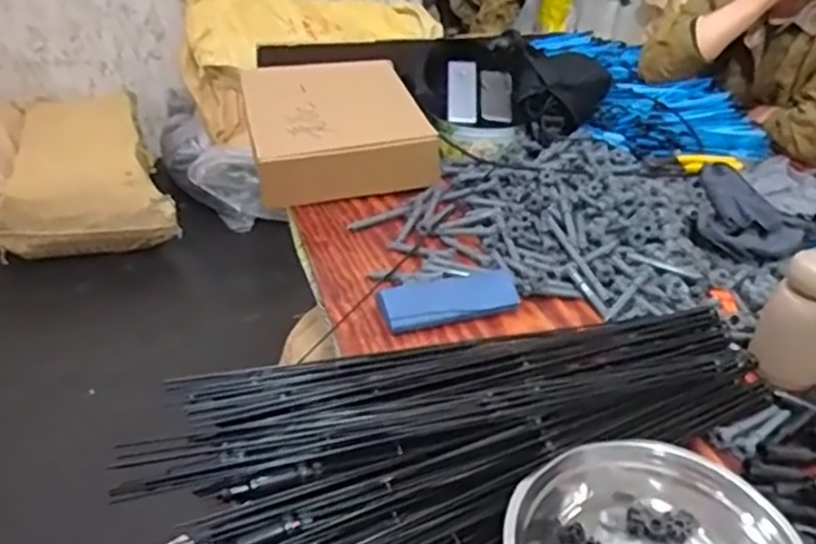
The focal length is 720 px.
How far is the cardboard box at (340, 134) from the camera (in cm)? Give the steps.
Opposite edges: (249, 134), (437, 134)
Physical span ~ 30.1 cm
Span in the image = 437 - 249 = 188 px
Distance from the camera = focal length * physical span / span in the image = 720 * 30.1 / 188 = 115.3 cm
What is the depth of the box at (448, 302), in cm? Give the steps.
Opposite edges: (380, 312), (515, 285)
Physical span ~ 16.2 cm
Span in the image = sqrt((515 - 380)**2 + (312 - 285)**2) = 138 px
Distance from the camera = focal length * physical span / span in the image = 720 * 16.2 / 138 = 84.5 cm
